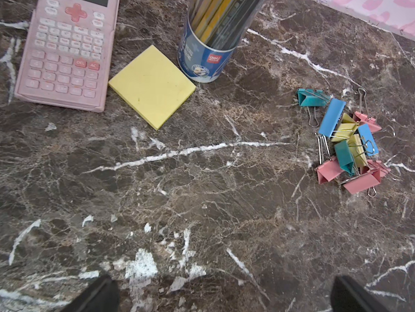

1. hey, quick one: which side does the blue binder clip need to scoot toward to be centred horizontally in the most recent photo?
Left.
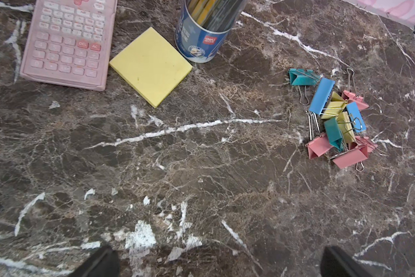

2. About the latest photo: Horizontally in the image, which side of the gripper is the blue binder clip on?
Right.
